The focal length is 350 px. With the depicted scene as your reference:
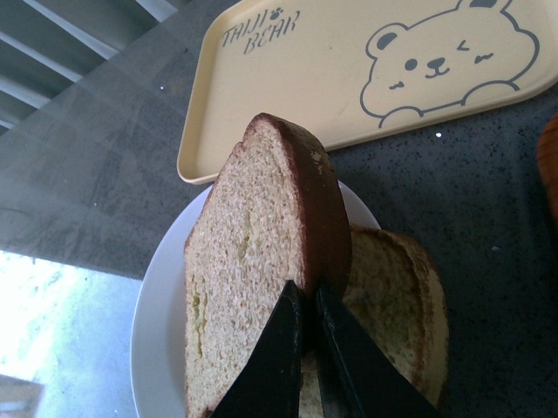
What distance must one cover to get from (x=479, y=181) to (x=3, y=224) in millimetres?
731

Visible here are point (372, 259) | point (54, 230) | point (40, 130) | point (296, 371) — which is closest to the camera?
point (296, 371)

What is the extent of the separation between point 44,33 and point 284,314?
0.721m

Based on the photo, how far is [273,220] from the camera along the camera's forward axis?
4.61 inches

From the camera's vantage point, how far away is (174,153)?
371mm

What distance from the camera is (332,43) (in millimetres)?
289

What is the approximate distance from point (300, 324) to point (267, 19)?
36.1 cm

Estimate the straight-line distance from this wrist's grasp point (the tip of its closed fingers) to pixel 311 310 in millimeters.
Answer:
11

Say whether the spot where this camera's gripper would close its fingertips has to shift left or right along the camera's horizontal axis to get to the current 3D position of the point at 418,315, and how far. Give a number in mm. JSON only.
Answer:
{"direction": "right", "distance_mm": 43}

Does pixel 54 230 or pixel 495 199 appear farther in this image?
pixel 54 230

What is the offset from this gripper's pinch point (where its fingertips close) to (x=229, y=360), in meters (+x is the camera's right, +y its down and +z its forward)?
(-0.027, 0.036, 0.035)

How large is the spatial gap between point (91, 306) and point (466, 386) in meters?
0.349

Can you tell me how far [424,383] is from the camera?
11.8cm

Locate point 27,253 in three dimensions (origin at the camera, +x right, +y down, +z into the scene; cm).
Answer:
(-36.9, 6.0, 50.4)

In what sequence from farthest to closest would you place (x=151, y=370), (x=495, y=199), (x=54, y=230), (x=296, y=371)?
(x=54, y=230) > (x=151, y=370) > (x=495, y=199) > (x=296, y=371)

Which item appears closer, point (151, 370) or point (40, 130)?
point (151, 370)

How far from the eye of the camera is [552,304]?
0.493 ft

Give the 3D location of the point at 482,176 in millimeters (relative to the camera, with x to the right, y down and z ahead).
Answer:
(110, -20, 186)

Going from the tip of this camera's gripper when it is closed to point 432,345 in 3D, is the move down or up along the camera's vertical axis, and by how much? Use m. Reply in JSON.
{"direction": "down", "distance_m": 0.024}

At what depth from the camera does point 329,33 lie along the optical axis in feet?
0.970

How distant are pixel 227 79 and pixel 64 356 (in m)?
0.334

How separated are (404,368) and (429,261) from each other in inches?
1.72

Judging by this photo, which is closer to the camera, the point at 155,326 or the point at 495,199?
the point at 495,199

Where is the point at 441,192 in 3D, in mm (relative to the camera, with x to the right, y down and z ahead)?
(92, -11, 195)

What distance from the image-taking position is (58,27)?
22.66 inches

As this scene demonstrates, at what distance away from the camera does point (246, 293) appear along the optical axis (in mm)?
129

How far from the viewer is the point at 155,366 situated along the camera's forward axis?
243mm
